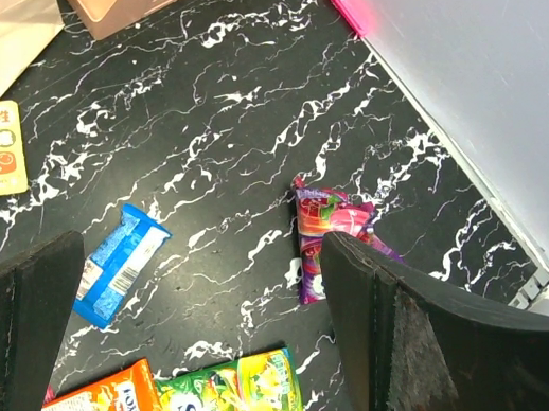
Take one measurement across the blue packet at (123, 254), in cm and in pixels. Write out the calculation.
Actual size ≈ 12.6 cm
Opposite edges: (81, 315), (149, 217)
Apparent size = √((149 - 81)² + (315 - 217)²) = 119 px
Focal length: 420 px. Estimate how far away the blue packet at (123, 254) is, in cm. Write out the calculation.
Distance = focal length · actual size / apparent size = 420 · 12.6 / 119 = 44.5 cm
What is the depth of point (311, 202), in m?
0.49
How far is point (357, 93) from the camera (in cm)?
57.4
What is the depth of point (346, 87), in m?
0.57
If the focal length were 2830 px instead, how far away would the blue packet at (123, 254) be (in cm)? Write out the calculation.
Distance = focal length · actual size / apparent size = 2830 · 12.6 / 119 = 299.6 cm
